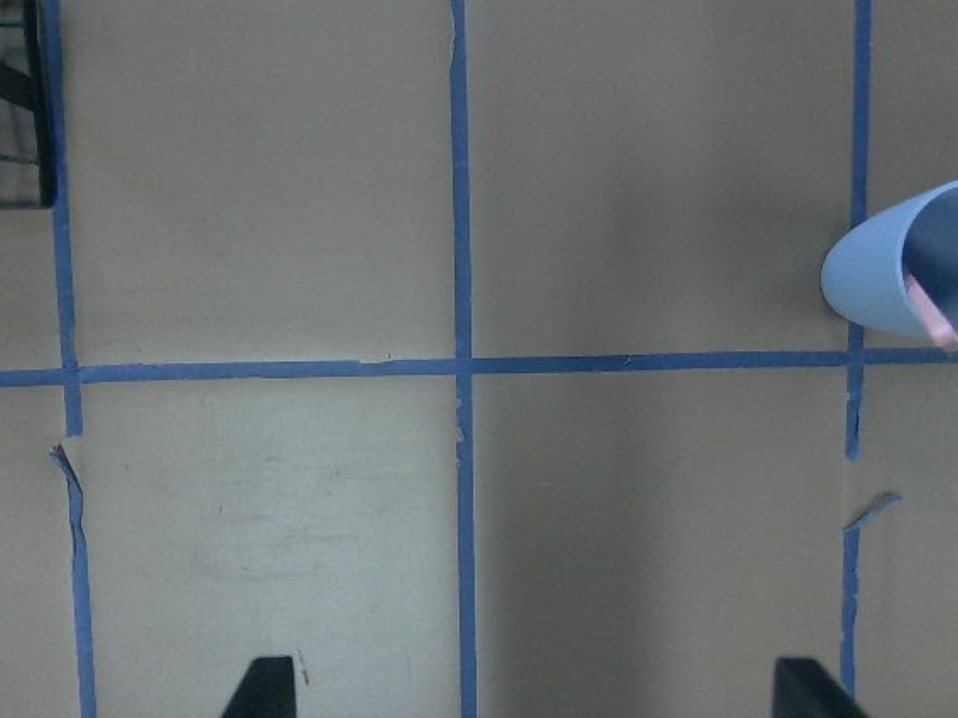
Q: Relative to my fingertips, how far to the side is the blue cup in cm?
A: right: 25.1
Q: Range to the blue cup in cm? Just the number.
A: 43.8
